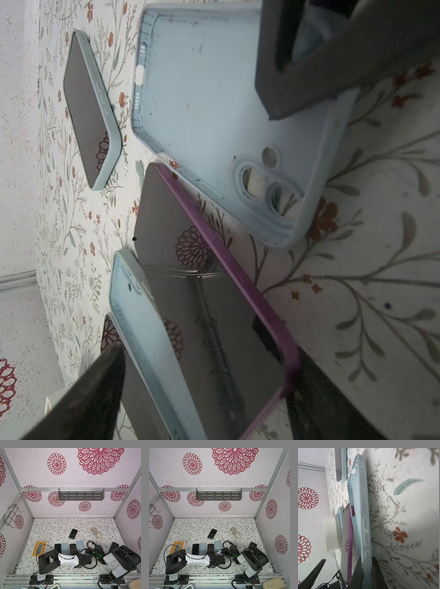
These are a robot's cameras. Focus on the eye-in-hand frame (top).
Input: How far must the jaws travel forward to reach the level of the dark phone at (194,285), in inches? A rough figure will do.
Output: 2 inches
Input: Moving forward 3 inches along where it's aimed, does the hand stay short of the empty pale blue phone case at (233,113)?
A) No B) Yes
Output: A
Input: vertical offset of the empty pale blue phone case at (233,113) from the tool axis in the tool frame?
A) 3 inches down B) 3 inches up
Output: B
